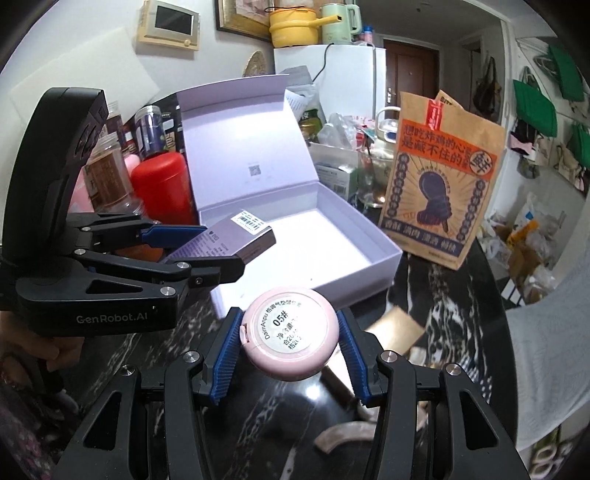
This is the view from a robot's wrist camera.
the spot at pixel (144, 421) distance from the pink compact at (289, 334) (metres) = 0.07
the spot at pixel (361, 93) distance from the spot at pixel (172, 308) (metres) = 1.06
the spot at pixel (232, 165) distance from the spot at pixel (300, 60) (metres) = 0.80
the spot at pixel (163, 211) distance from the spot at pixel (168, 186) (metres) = 0.04
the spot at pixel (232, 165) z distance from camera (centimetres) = 36
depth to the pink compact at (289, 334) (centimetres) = 10
